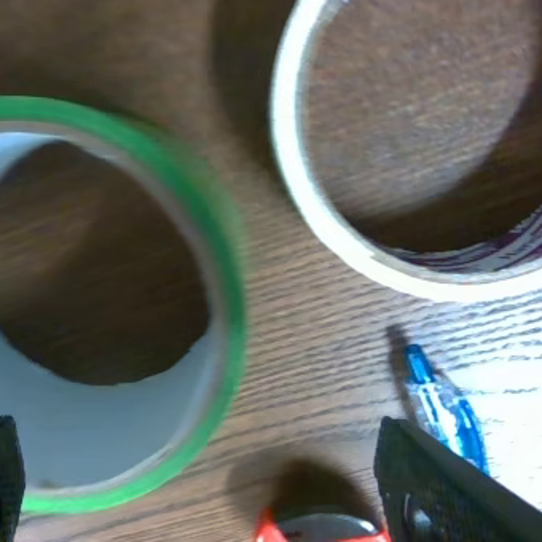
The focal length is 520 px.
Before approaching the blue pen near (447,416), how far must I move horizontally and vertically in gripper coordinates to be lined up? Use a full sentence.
To line the gripper up with the blue pen near (447,416) in its own frame, it should move 0.069 m to the right and 0.031 m down.

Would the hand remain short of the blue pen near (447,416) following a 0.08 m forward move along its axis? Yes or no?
No.

